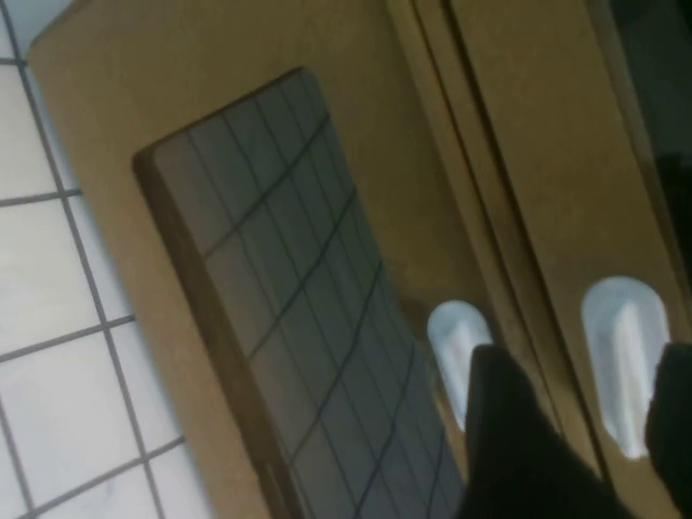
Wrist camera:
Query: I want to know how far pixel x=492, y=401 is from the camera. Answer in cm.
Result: ~9.2 cm
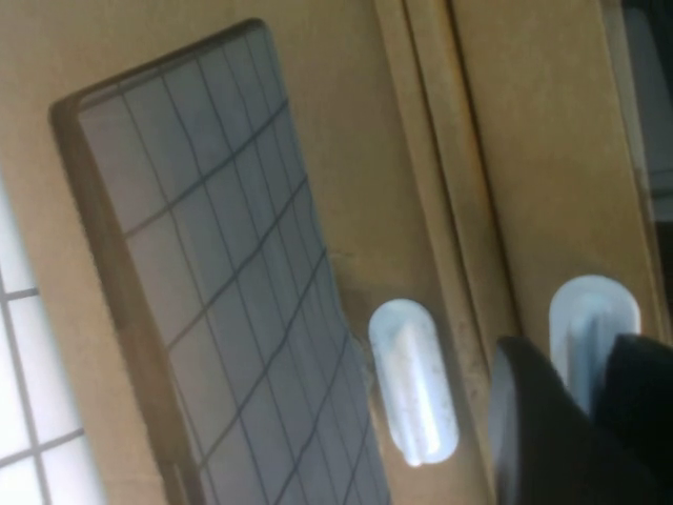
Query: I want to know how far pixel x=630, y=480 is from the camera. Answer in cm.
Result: ~6.8 cm
